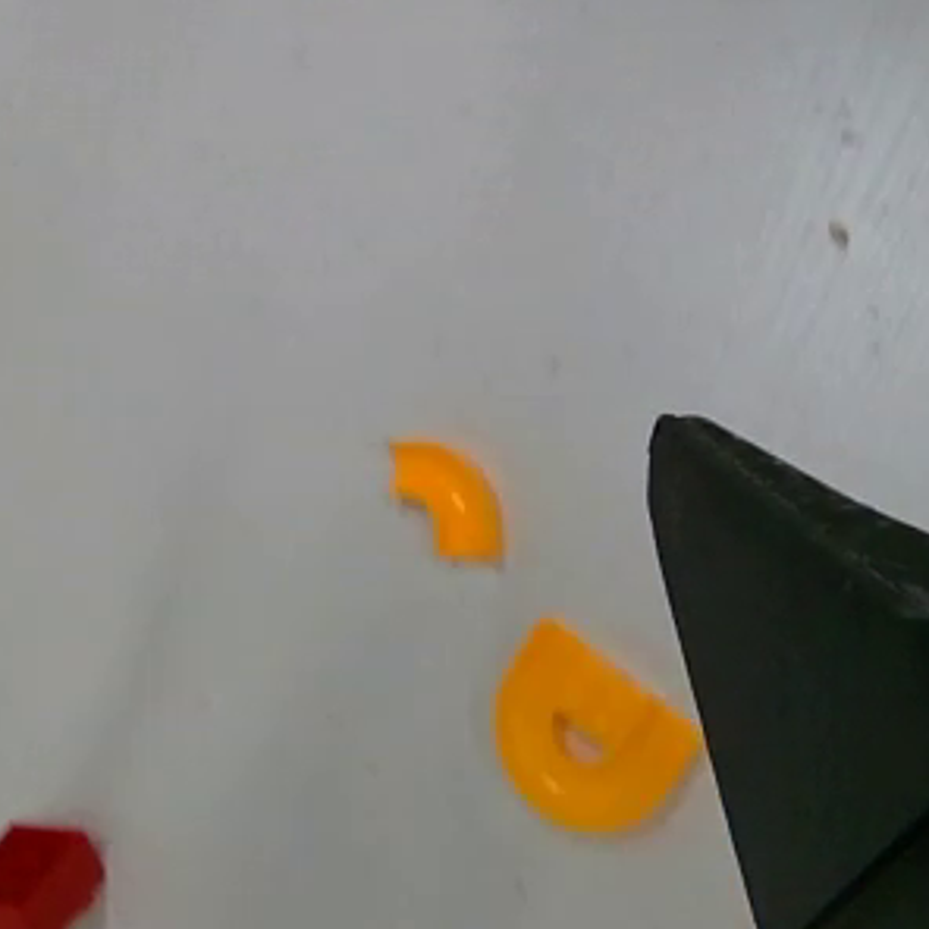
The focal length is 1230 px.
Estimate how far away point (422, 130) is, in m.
0.366
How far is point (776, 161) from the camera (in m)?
0.308
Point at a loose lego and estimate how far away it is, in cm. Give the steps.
Position in the image: (591, 726)
Edges: (499, 678), (666, 806)
Span in the image = √((666 − 499)² + (806 − 678)²) = 210 px
Actual span ≈ 4.9 cm
Distance = focal length × actual span ÷ span in the image = 1230 × 4.9 ÷ 210 = 28.7 cm
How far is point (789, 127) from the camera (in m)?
0.308
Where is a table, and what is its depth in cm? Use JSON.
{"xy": [252, 105], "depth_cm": 40.3}
